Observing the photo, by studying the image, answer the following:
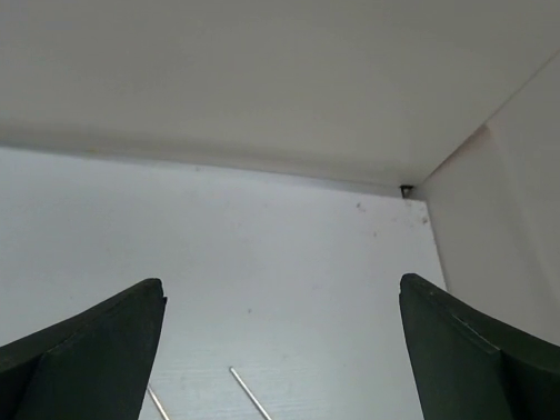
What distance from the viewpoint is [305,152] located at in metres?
0.560

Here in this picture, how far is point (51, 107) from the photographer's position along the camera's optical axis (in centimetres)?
45.5

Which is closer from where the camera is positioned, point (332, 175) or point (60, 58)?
point (60, 58)

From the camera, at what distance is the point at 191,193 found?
514 millimetres

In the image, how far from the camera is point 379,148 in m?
0.560

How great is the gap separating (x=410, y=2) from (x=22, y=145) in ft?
1.380

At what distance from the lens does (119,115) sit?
474 mm

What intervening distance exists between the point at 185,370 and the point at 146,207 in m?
0.181

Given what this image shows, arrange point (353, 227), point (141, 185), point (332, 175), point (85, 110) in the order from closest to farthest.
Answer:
point (85, 110)
point (141, 185)
point (353, 227)
point (332, 175)

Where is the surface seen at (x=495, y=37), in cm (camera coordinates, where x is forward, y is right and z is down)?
(40.7, 20.1, -16.1)

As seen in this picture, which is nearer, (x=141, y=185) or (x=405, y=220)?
(x=141, y=185)

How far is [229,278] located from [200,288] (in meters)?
0.033

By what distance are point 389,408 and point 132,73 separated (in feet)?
1.402

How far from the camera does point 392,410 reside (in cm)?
45.6

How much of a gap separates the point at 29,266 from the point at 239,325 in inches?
8.25

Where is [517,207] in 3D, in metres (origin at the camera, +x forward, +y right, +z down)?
(0.472, 0.261, -0.003)

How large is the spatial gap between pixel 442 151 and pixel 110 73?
0.408 metres

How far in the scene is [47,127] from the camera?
48.4 cm

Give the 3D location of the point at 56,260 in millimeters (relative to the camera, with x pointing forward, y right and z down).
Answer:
(432, -218, 50)

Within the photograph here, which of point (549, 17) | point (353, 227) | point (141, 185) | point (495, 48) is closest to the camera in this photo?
point (549, 17)

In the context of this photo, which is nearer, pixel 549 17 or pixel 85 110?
pixel 549 17

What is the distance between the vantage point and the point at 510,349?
3.10 inches

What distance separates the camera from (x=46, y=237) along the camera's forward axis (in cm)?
44.0
